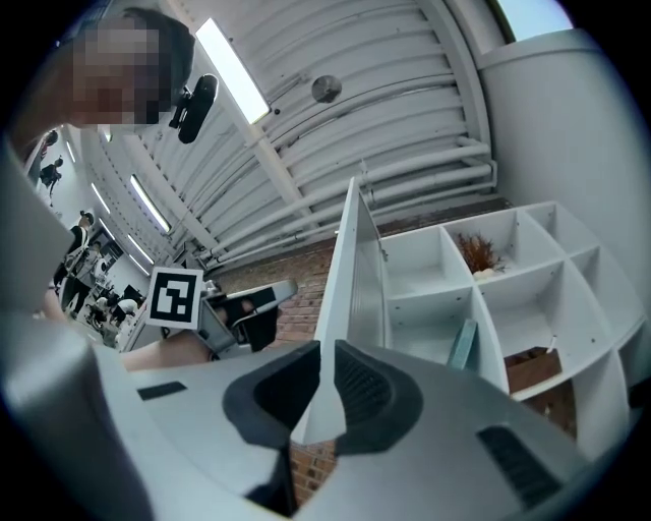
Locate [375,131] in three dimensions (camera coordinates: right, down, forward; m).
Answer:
(0.438, -1.140, 1.063)

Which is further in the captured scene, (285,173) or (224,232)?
(224,232)

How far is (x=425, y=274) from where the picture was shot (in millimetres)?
691

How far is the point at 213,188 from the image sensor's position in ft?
5.667

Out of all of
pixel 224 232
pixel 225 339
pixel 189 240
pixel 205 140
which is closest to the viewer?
pixel 225 339

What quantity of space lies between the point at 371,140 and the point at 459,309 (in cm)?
143.2

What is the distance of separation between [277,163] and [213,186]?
3.714 ft

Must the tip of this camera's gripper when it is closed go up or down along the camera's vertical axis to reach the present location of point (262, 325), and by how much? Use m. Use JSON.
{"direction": "down", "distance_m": 0.038}

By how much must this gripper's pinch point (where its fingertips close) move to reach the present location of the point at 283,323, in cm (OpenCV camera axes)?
(-28.3, 36.3, 88.9)

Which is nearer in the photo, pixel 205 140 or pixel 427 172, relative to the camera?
pixel 427 172

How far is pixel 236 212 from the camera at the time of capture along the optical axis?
6.495 ft

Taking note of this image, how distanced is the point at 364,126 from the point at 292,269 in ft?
4.760

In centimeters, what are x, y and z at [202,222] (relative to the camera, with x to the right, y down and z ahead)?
(-217.4, -71.4, 225.6)

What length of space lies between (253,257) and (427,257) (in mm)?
2161

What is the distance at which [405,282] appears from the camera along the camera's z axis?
0.720m

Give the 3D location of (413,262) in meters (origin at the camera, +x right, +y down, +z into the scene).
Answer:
(0.436, -0.003, 0.701)

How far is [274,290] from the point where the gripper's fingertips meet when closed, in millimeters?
102

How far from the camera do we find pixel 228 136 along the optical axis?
1250 millimetres

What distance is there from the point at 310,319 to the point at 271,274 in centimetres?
83.0

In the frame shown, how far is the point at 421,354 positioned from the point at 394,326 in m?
0.153

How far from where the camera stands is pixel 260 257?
2.028 metres

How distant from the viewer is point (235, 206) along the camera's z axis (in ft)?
6.266

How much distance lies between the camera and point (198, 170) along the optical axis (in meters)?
1.574

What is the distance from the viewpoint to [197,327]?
0.390 ft

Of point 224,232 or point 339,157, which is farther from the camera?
point 224,232

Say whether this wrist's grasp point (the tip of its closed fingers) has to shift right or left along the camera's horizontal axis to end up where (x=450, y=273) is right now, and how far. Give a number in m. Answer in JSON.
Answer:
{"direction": "right", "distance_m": 0.519}

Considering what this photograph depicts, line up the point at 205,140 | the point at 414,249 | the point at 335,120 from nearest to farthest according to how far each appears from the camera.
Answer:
the point at 414,249 → the point at 335,120 → the point at 205,140
